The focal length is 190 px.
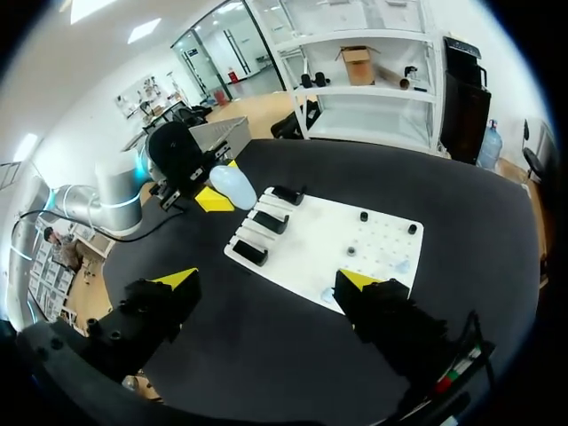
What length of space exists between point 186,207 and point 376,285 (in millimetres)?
469

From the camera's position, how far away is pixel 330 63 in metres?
1.251

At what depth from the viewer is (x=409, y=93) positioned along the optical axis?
77.8 centimetres

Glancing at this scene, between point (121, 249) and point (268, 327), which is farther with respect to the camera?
point (121, 249)

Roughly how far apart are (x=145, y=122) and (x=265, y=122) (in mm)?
3185

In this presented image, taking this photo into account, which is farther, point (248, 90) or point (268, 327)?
point (248, 90)

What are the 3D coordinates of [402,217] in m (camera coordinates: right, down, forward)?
(0.202, 0.017, 0.243)

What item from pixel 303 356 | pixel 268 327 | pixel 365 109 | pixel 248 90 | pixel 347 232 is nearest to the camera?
pixel 303 356

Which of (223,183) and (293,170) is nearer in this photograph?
(223,183)

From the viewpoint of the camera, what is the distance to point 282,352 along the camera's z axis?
0.188 meters

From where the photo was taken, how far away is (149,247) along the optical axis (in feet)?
1.354

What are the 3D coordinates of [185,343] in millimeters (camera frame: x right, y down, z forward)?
(-146, 230, 229)

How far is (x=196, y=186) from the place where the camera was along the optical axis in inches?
9.88

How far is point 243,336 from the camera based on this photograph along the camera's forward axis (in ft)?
0.713

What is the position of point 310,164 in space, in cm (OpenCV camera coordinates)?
(8.0, -9.1, 39.0)

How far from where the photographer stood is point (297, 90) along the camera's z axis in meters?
1.263

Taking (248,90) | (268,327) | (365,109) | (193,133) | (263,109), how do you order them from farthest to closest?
(248,90) > (263,109) > (365,109) > (193,133) > (268,327)

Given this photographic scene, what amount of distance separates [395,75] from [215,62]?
4.017 meters

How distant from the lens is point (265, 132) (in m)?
2.202

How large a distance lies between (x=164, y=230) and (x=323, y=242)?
392mm

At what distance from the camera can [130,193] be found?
0.290 metres

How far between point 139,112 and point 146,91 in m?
0.515

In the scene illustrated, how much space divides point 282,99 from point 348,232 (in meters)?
3.190
